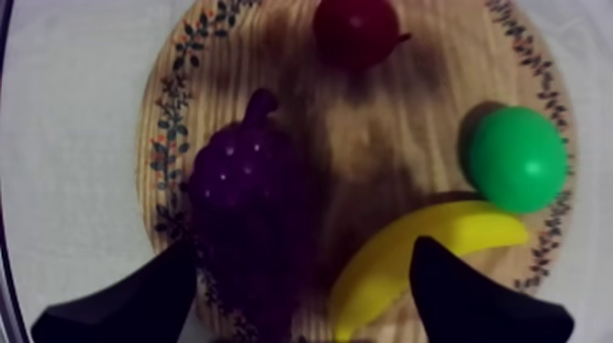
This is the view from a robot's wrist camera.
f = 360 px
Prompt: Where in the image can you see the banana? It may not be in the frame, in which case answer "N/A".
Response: (401, 244)

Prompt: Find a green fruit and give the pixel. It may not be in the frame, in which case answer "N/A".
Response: (515, 160)

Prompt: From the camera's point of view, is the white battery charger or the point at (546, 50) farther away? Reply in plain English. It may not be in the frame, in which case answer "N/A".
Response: N/A

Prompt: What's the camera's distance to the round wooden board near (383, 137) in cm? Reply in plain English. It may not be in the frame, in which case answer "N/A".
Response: The round wooden board near (383, 137) sits about 20.9 cm away.

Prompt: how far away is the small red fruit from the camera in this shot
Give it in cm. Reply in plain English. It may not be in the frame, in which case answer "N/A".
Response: The camera is 16.6 cm from the small red fruit.

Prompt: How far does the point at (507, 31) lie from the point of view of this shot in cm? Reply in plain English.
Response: I'd estimate 21.0 cm.

